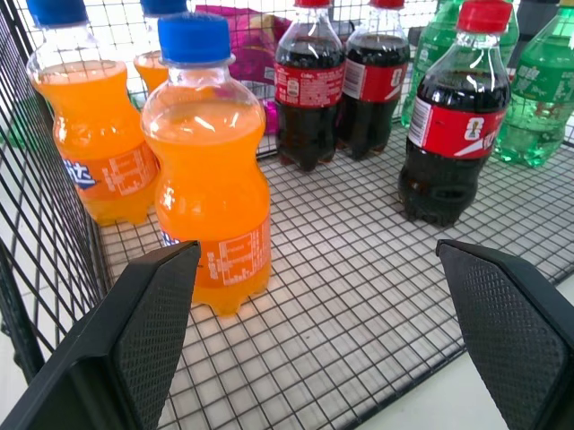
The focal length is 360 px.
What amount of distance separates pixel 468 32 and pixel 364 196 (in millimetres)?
151

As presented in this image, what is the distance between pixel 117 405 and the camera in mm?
62

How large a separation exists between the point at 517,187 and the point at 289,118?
235 millimetres

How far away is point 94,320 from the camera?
0.207 ft

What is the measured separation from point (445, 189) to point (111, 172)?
0.246 metres

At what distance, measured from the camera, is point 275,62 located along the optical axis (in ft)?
1.005

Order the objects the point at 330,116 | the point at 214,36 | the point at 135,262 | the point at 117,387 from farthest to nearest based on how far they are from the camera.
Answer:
the point at 330,116
the point at 214,36
the point at 135,262
the point at 117,387

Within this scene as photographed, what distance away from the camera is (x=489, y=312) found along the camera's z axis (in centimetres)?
7.9

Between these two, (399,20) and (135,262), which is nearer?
(135,262)

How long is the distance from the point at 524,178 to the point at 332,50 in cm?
24.0

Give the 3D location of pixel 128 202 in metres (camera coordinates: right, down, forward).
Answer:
(-0.121, -0.011, 0.274)

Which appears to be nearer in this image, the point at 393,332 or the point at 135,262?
the point at 135,262

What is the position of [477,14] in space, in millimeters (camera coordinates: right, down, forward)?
(122, -129, 223)

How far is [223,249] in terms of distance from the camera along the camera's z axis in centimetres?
18.5

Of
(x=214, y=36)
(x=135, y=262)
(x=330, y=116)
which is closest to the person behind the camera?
(x=135, y=262)

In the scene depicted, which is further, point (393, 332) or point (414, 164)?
point (414, 164)

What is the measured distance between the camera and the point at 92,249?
0.863ft

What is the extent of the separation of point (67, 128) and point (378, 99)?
256 millimetres

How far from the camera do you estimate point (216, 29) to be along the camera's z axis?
13.8 centimetres

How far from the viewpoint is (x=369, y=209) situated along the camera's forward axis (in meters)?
0.316

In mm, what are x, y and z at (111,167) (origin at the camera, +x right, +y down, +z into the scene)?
(-124, -36, 252)

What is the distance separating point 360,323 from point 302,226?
10.1 centimetres

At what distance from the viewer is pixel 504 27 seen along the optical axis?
225 mm
